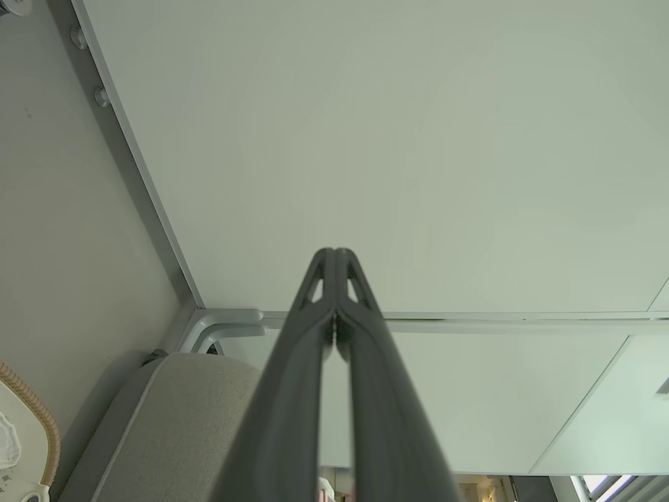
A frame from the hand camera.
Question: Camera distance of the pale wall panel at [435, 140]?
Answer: It's roughly 56.3 cm from the lens.

